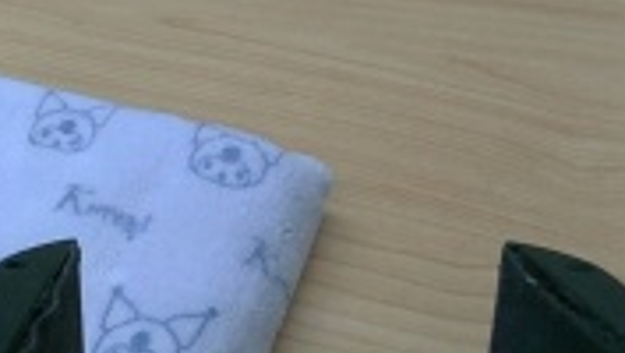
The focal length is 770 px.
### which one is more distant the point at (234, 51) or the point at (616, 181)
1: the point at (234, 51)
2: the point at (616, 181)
1

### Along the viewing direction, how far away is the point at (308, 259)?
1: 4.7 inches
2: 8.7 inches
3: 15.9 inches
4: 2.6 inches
2

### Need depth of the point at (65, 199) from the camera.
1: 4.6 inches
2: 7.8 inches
2

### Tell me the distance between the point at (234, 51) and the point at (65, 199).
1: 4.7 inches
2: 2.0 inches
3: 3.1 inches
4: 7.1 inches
1

